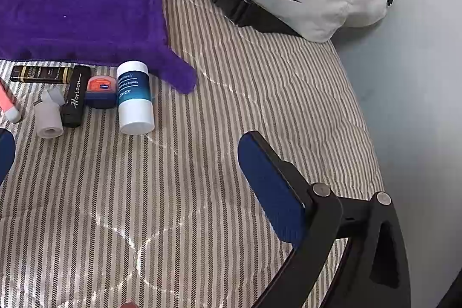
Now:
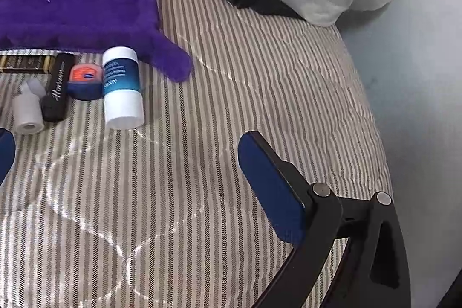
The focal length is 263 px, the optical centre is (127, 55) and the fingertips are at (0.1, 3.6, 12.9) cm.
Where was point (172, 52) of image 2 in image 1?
[180, 66]
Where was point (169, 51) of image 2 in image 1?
[177, 65]
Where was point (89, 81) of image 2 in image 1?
[105, 91]
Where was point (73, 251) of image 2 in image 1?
[88, 244]
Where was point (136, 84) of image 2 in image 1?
[147, 94]
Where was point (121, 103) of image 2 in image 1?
[134, 111]
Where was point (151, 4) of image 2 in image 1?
[160, 22]
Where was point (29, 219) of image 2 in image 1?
[48, 214]
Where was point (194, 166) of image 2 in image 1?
[198, 168]
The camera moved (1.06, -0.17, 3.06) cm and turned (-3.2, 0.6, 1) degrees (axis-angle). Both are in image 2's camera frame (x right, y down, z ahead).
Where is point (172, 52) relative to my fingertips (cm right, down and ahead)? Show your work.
Match in image 1: (180, 66)
Lens distortion: small
Corrected for the turn = (180, 66) rotated by (3.2, -0.6, -1) degrees = (177, 50)
Disparity in x = 177 − 172 = 5 px, too small to triangulate
Estimated depth ≈ 26.8 cm
Right of the camera = (x − centre x) × depth / focal length = (172 − 127) × 26.8 / 263 = 4.6 cm
Down from the camera = (y − centre y) × depth / focal length = (52 − 55) × 26.8 / 263 = -0.3 cm
Offset = (right, down, depth) − fingertips = (4.6, -0.3, 26.8) − (0.1, 3.6, 12.9) = (4.5, -3.9, 13.9) cm
Would the fingertips close on that exact spot? no
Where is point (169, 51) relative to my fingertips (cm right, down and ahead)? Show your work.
Match in image 1: (177, 65)
Lens distortion: small
Corrected for the turn = (177, 65) rotated by (3.2, -0.6, -1) degrees = (174, 49)
Disparity in x = 174 − 169 = 5 px, too small to triangulate
Estimated depth ≈ 26.8 cm
Right of the camera = (x − centre x) × depth / focal length = (169 − 127) × 26.8 / 263 = 4.3 cm
Down from the camera = (y − centre y) × depth / focal length = (51 − 55) × 26.8 / 263 = -0.4 cm
Offset = (right, down, depth) − fingertips = (4.3, -0.4, 26.8) − (0.1, 3.6, 12.9) = (4.2, -4.0, 13.9) cm
Would the fingertips close on that exact spot? no
